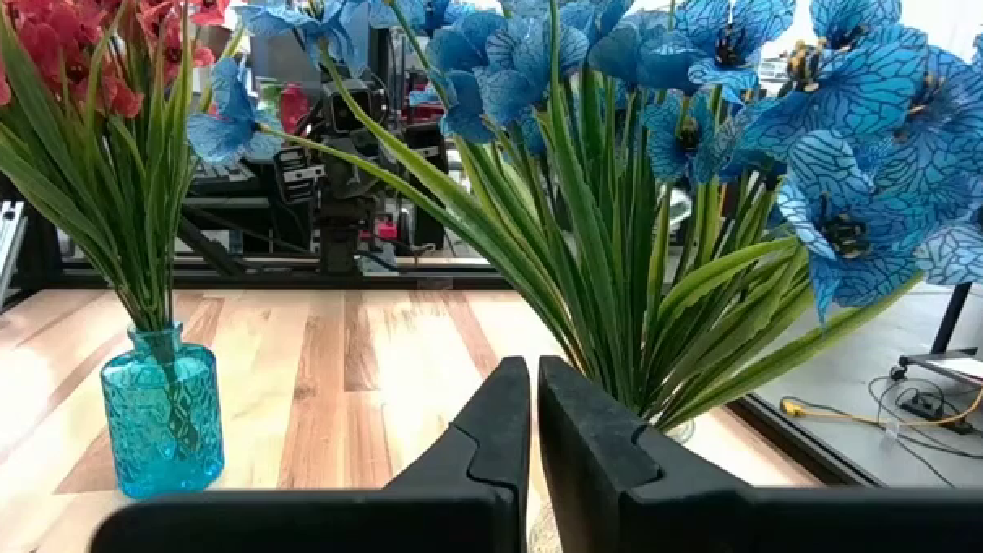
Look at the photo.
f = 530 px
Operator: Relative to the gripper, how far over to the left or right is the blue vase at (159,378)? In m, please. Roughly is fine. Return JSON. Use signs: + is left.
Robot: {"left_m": 0.21}
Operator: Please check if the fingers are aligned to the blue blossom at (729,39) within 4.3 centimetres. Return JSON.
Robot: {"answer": false}
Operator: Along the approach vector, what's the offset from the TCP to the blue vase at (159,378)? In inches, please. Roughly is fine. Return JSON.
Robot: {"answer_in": 7}
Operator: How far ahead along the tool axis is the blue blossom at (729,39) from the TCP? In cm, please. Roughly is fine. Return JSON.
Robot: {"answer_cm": 6}
